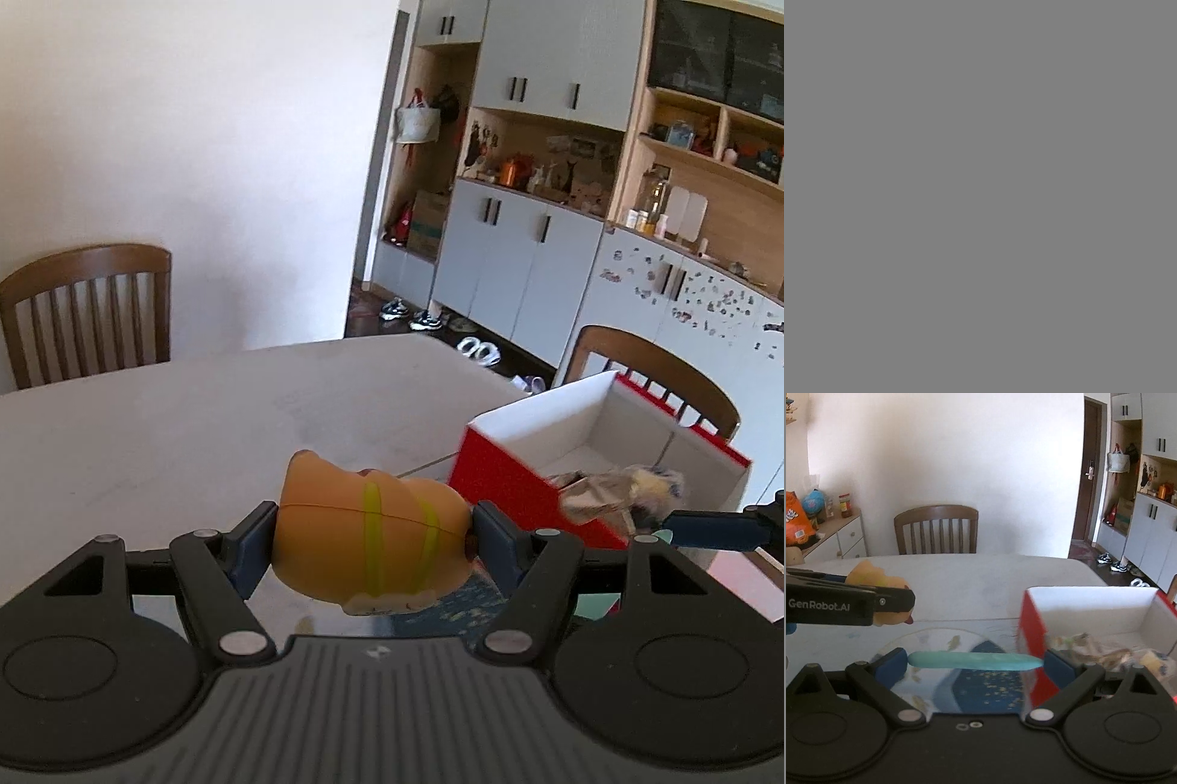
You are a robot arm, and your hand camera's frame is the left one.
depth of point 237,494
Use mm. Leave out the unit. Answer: 376
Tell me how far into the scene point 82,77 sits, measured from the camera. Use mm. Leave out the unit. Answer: 646
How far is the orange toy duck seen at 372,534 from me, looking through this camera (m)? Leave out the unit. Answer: 0.119
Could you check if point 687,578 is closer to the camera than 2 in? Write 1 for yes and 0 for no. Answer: 0
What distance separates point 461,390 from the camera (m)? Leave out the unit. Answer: 0.625
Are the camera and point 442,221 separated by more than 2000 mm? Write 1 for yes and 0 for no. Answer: 1
